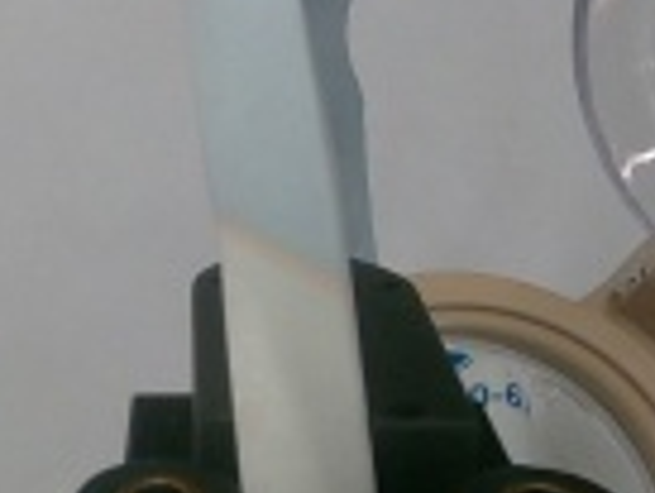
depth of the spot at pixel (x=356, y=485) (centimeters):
8.3
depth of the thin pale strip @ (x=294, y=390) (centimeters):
8.7
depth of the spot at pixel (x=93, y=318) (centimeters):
25.0
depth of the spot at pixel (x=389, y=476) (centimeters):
8.7
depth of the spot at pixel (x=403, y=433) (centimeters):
8.8
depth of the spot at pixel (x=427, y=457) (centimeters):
8.7
